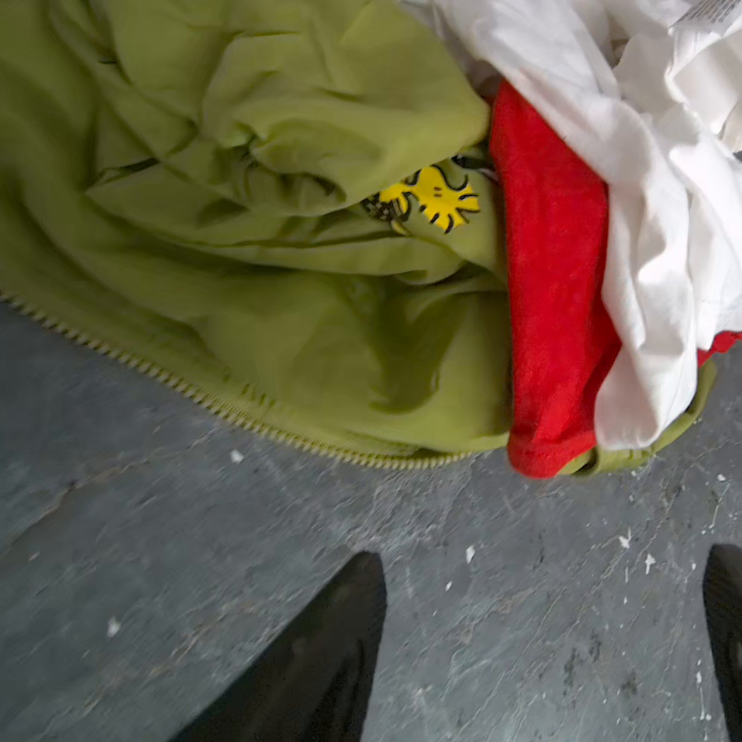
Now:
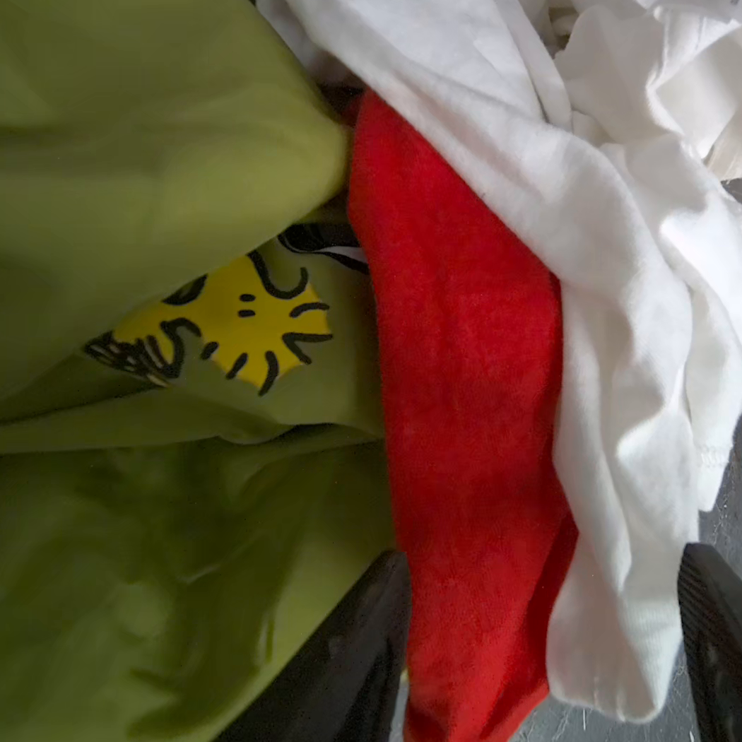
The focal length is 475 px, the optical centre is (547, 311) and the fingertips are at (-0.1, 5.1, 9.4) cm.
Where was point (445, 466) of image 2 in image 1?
[539, 281]
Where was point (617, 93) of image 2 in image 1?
[649, 83]
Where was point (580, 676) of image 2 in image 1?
[614, 427]
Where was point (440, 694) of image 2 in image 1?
[531, 407]
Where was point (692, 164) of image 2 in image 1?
[690, 118]
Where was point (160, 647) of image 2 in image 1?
[380, 379]
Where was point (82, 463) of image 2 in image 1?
[340, 287]
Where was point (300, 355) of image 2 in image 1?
[464, 218]
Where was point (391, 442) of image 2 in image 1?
[510, 266]
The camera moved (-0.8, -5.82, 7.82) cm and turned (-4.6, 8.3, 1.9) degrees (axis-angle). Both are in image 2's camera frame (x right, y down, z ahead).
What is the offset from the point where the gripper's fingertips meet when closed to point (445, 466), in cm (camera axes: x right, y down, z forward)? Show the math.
Match in image 1: (539, 281)
Lens distortion: small
Without the rotation = (539, 281) rotated by (4.6, -8.3, -1.9) degrees = (467, 243)
Shift in y = 243 - 466 = -223 px
Pixels from centre = 243 - 311 = -68 px
Depth = (focal length × move down - pixels from centre × move ahead) / shift = (475 × (-5.82) - (-68) × 7.82) / (-223) = (-2764.5 - (-531.76)) / (-223) = -2232.74 / (-223) = 10.0 cm
Right of the camera ≈ -2.2 cm
Down from the camera ≈ 3.1 cm
From the fingertips = (right, down, depth) - fingertips = (-2.2, 3.1, 10.0) - (-0.1, 5.1, 9.4) = (-2.1, -2.0, 0.6) cm
Between the fingers? maybe
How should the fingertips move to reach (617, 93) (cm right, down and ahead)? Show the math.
Match in image 1: (649, 83)
Lens distortion: small, but non-square pixels can throw off triangulation
Depth by eye ≈ 13.9 cm
Right of the camera ≈ 2.1 cm
Down from the camera ≈ -6.0 cm
From the fingertips = (right, down, depth) - fingertips = (2.1, -6.0, 13.9) - (-0.1, 5.1, 9.4) = (2.2, -11.1, 4.5) cm
Between the fingers? no
